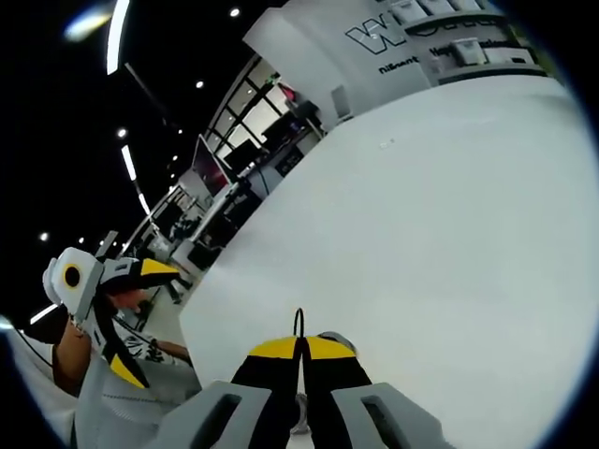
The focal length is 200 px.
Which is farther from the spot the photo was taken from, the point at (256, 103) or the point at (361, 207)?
The point at (256, 103).
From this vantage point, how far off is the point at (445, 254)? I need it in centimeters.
About 14.3cm.
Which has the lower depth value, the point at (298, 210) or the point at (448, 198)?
The point at (448, 198).
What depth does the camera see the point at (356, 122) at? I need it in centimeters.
About 79.6cm.
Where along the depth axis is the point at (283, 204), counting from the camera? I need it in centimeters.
About 53.0cm.
